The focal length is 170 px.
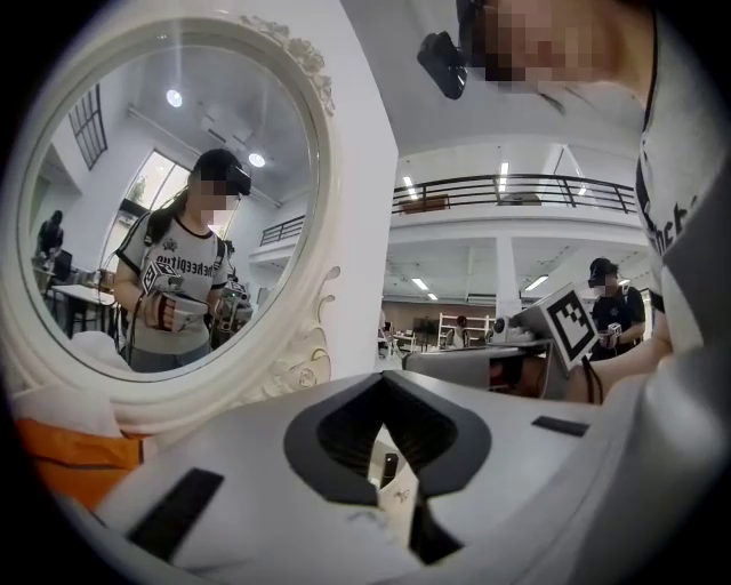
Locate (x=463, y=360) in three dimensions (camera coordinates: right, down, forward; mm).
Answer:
(76, 58, 129)

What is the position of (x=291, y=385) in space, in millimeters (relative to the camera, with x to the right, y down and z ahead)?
(-135, 159, 255)

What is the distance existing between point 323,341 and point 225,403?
205 mm

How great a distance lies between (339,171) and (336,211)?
0.304 ft

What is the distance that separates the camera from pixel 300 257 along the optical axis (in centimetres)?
29.1

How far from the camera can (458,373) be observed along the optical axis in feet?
0.418

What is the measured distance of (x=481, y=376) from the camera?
0.388 feet

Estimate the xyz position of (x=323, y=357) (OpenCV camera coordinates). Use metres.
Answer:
(-0.099, 0.134, 0.334)

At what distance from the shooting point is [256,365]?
0.676ft

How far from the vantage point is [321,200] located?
1.002 ft

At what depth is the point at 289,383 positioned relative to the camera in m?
0.254

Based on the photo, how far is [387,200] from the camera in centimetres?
65.6

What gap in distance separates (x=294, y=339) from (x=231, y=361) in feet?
0.348

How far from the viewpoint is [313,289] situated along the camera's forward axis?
0.299 meters

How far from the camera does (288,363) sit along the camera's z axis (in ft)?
0.856
